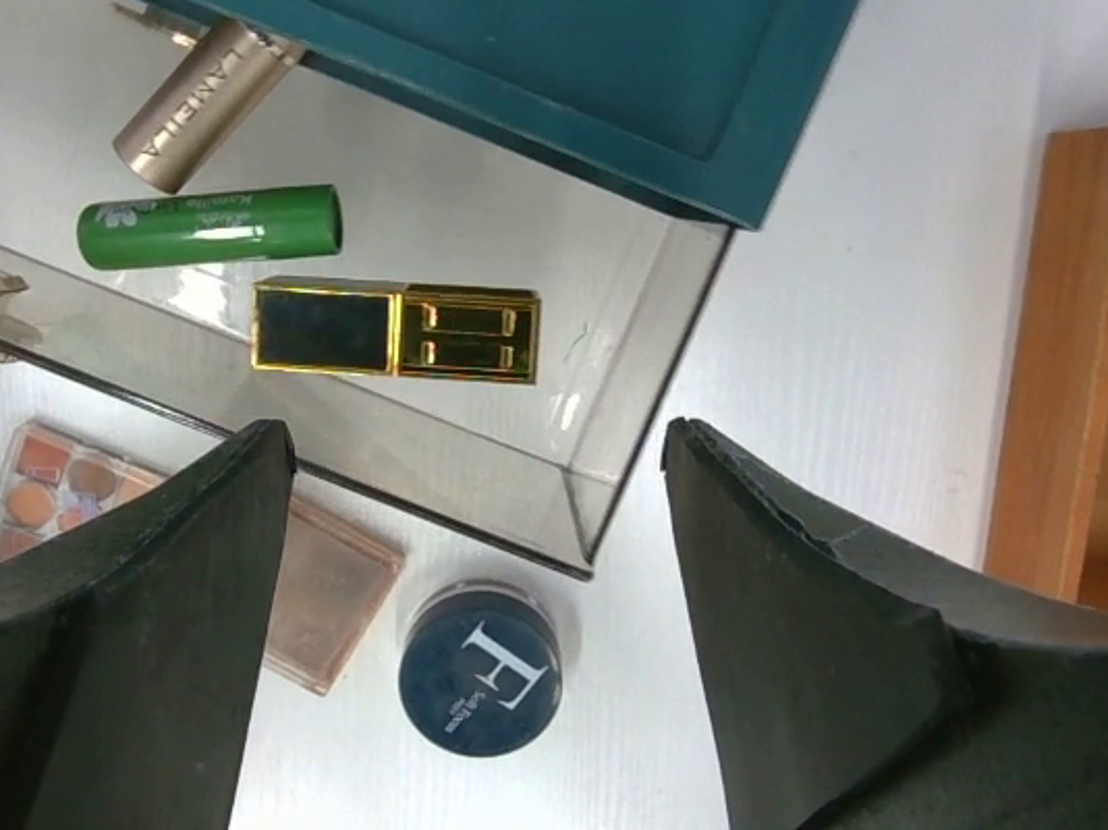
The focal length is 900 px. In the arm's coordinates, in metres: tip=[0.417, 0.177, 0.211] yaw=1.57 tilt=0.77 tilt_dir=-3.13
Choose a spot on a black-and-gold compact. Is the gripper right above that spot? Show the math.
Black-and-gold compact: pixel (395, 328)
Spot straight below the gripper: (483, 360)
Error right in the image ≈ -0.023 m
Error up in the image ≈ 0.008 m
Image right, in the arm's axes = (cos(yaw), sin(yaw)) = (cos(1.57), sin(1.57)) = (0.001, 1.000)
Image up, in the arm's axes = (-sin(yaw), cos(yaw)) = (-1.000, 0.001)
Move = error right · image right + error up · image up = -0.023 · (0.001, 1.000) + 0.008 · (-1.000, 0.001) = (-0.008, -0.023) m
Target = tip + move = (0.417, 0.177) + (-0.008, -0.023) = (0.409, 0.154) m
Length of the move = √((-0.008)² + (-0.023)²) = 0.024 m
Lined up (within 0.02 m)? 0.024 ≥ 0.02, so no
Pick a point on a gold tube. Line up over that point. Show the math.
Gold tube: pixel (202, 104)
Spot straight below the gripper: (483, 360)
Error right in the image ≈ -0.072 m
Error up in the image ≈ 0.065 m
Image right, in the arm's axes = (cos(yaw), sin(yaw)) = (cos(1.57), sin(1.57)) = (0.001, 1.000)
Image up, in the arm's axes = (-sin(yaw), cos(yaw)) = (-1.000, 0.001)
Move = error right · image right + error up · image up = -0.072 · (0.001, 1.000) + 0.065 · (-1.000, 0.001) = (-0.065, -0.072) m
Target = tip + move = (0.417, 0.177) + (-0.065, -0.072) = (0.352, 0.105) m
Length of the move = √((-0.065)² + (-0.072)²) = 0.097 m
Lined up to begin with (within 0.02 m)? 0.097 ≥ 0.02, so no
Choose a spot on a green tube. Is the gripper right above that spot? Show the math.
Green tube: pixel (208, 227)
Spot straight below the gripper: (483, 360)
Error right in the image ≈ -0.072 m
Error up in the image ≈ 0.034 m
Image right, in the arm's axes = (cos(yaw), sin(yaw)) = (cos(1.57), sin(1.57)) = (0.001, 1.000)
Image up, in the arm's axes = (-sin(yaw), cos(yaw)) = (-1.000, 0.001)
Move = error right · image right + error up · image up = -0.072 · (0.001, 1.000) + 0.034 · (-1.000, 0.001) = (-0.034, -0.072) m
Target = tip + move = (0.417, 0.177) + (-0.034, -0.072) = (0.383, 0.105) m
Length of the move = √((-0.034)² + (-0.072)²) = 0.080 m
Lined up (within 0.02 m)? 0.080 ≥ 0.02, so no
